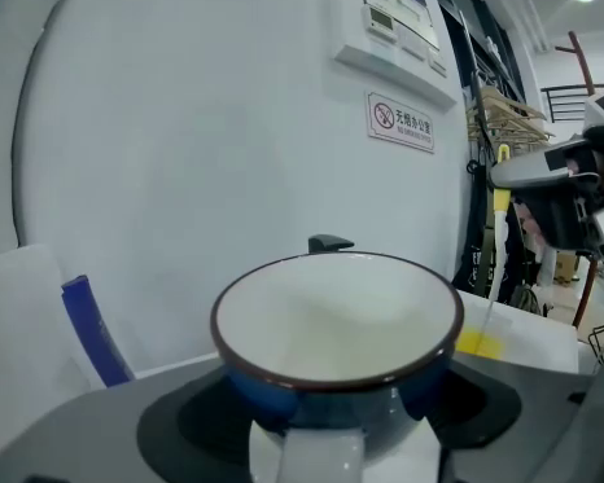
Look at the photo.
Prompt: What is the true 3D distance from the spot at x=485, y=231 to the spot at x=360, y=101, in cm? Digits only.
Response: 50.1

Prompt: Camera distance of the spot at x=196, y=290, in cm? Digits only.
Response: 29.9

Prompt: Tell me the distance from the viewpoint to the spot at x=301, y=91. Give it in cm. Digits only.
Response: 32.2

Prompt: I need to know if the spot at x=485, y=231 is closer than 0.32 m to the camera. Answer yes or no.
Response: no

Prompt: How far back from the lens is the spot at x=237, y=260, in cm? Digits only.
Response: 32.0

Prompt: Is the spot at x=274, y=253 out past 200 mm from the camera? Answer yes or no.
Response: yes

